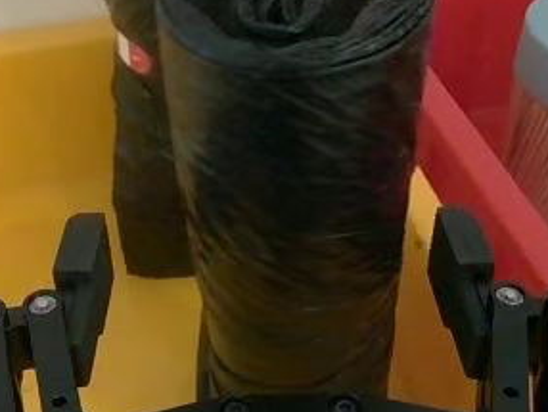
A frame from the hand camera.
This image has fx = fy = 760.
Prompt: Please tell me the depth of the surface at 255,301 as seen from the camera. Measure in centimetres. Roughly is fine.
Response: about 14 centimetres

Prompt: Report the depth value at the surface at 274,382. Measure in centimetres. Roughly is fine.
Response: about 15 centimetres

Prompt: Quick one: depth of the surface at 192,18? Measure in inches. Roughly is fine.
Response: about 4 inches

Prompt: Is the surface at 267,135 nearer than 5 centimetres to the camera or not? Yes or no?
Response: no

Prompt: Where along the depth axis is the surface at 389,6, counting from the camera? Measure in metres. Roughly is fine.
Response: about 0.10 metres

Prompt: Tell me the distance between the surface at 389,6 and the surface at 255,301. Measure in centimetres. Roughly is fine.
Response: about 6 centimetres

